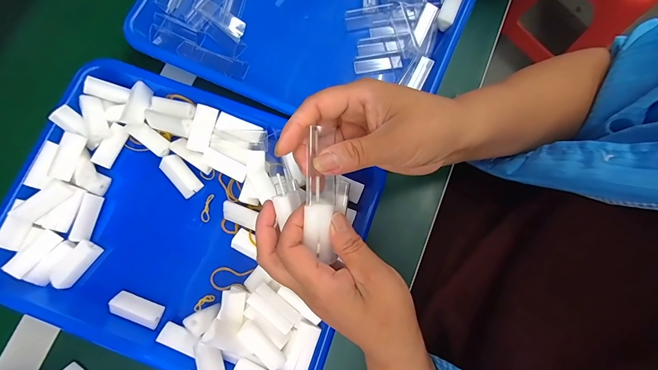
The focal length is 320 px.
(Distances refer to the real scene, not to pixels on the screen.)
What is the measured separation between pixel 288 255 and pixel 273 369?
0.13 meters

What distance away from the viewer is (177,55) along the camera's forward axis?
1.098 feet

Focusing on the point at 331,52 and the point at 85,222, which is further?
the point at 331,52

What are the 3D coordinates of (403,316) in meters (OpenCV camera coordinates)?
(0.049, 0.087, 0.210)

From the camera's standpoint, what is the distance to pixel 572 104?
0.866 feet

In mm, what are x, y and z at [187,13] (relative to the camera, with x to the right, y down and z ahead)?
(-160, -194, 361)

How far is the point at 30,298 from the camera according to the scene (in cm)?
28.9

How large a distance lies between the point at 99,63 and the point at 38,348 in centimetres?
28.4

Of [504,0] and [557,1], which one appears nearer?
[504,0]

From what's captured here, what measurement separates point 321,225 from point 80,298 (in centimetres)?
25.5

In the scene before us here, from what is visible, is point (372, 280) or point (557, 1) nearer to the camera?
point (372, 280)

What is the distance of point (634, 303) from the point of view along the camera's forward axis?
0.615ft

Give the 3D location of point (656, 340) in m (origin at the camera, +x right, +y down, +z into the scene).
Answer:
(0.177, 0.084, 0.173)

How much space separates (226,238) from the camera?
31.8 centimetres

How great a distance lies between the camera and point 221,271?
12.35 inches

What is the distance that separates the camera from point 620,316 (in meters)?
0.19

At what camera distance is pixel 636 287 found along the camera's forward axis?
0.623 ft

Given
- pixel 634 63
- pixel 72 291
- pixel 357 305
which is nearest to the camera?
pixel 357 305

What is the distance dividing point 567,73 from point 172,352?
420 millimetres

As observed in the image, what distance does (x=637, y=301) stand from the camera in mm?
187

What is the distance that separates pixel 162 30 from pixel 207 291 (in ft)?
0.94

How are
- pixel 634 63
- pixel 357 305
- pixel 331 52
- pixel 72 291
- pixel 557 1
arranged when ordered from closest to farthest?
pixel 357 305, pixel 634 63, pixel 72 291, pixel 331 52, pixel 557 1

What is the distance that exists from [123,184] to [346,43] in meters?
0.29
